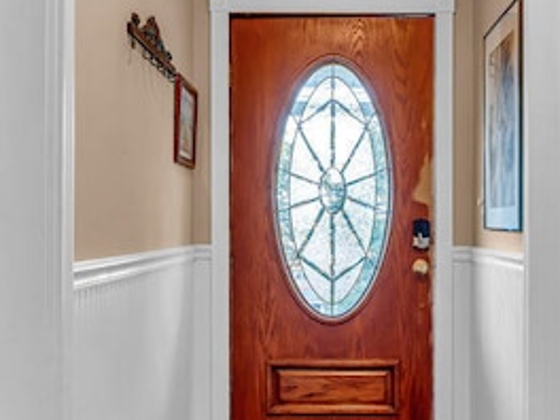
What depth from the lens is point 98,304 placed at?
204 centimetres

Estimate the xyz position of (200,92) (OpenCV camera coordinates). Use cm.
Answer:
(-33, -50, 359)

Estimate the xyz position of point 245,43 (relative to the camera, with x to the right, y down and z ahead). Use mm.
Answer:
(-143, -709, 3623)

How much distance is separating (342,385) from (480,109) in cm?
129

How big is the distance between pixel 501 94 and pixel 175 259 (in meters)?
1.31

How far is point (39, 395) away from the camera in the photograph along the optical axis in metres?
1.72

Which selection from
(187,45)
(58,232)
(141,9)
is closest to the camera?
(58,232)

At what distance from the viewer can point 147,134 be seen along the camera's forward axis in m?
2.65

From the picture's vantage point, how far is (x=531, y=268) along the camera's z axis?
7.93ft

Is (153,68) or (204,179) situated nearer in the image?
(153,68)

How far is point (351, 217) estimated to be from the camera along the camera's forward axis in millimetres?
3581

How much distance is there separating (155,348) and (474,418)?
1.39 m

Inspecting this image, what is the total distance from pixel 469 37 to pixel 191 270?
4.98 ft

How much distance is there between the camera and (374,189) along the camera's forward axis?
3.57 metres

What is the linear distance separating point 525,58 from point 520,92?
13 cm

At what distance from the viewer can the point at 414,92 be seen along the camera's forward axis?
3.56 m

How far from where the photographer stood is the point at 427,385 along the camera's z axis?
3.51m

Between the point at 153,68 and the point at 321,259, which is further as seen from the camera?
the point at 321,259

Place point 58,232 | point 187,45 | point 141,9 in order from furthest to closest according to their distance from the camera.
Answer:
point 187,45 → point 141,9 → point 58,232

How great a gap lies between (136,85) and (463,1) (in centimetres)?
165

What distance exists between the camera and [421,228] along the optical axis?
11.5 feet

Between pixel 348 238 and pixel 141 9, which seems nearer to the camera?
pixel 141 9

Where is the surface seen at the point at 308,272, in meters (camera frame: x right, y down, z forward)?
(0.13, 0.27, 3.59)
